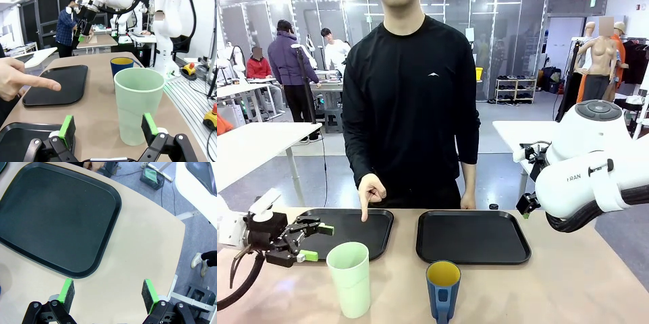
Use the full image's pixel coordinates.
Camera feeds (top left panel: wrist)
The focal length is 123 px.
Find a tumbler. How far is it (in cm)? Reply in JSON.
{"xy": [138, 104], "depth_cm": 18.2}
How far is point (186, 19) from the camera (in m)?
2.496
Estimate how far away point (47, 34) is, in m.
4.332
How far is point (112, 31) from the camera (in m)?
2.485
